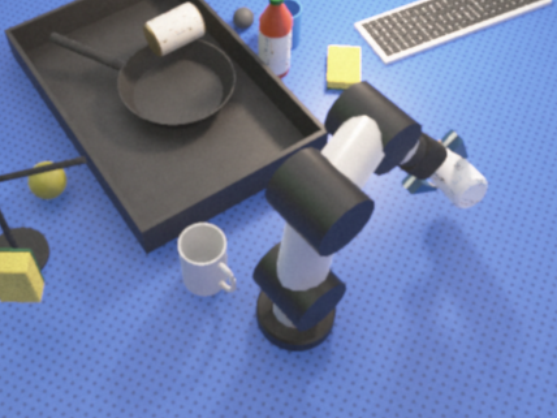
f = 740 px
Estimate the distance that separates the sponge seen at (14, 275) and the mug seen at (204, 250). In m, please.
Around 0.35 m, point to point.
Estimate the distance that separates the bottle seen at (275, 35) and the can seen at (173, 29). In m, please.
Around 0.21 m, point to point.
Estimate the distance that separates the spot at (276, 86) and the spot at (271, 328). In m, please.
Around 0.51 m, point to point.
Estimate the distance that separates the spot at (279, 158) and the spot at (103, 78). In m, please.
Around 0.46 m, point to point.
Estimate the distance that separates the spot at (178, 231) and the spot at (24, 281). In m, please.
Around 0.33 m, point to point.
How far is the can seen at (173, 29) from where the picture was taken, in m?
Estimated at 1.48 m.
I'd like the distance from the camera to the sponge seen at (14, 275). In m, please.
Around 1.05 m.
Tell me how far into the scene the bottle seen at (275, 35) sits, measured from the camera. In m, please.
1.45 m or so.
